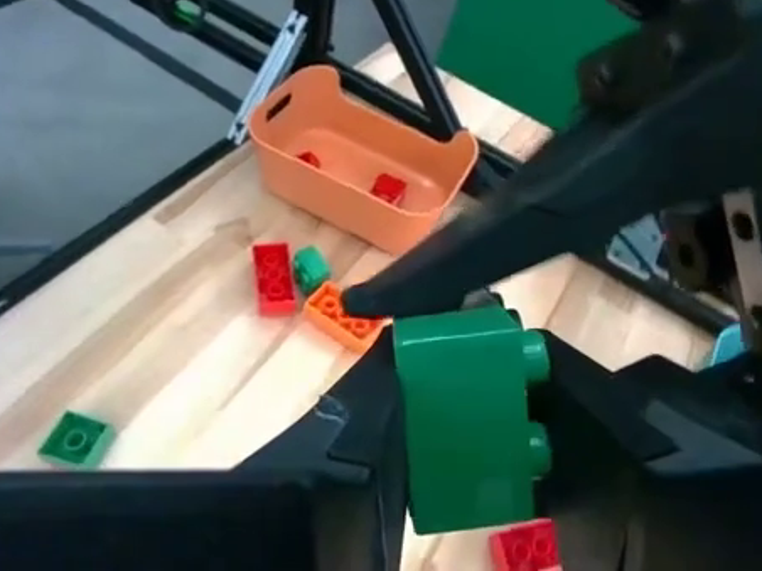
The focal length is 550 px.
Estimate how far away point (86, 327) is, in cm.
43.7
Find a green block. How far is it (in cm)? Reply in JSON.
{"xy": [472, 359], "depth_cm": 8.3}
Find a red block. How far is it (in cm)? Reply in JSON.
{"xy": [273, 282], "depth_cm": 47.4}
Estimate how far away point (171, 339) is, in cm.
44.7
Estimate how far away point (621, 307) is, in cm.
57.7
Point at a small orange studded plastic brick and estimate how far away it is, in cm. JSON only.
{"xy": [356, 332], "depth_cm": 46.2}
